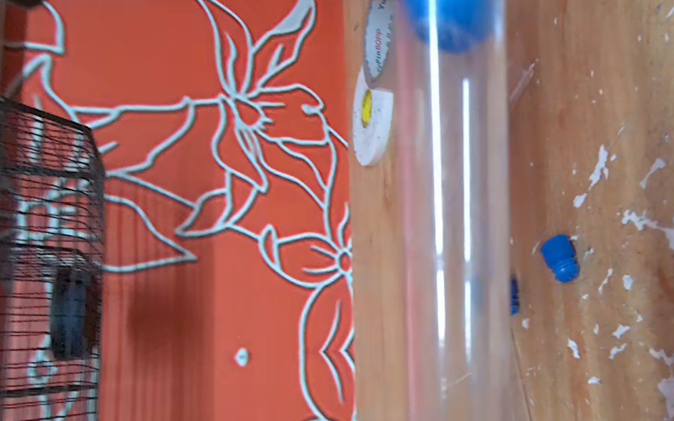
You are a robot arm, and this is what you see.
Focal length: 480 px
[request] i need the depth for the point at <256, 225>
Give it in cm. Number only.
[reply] 69.0
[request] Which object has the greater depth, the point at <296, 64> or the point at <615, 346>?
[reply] point at <296, 64>
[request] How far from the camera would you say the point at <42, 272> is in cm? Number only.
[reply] 60.7
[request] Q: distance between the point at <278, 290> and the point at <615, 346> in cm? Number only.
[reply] 52.2
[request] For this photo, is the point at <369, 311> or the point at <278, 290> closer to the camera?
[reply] point at <369, 311>
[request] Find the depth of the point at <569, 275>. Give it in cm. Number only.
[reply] 22.0
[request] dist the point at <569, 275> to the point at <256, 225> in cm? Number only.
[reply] 51.6
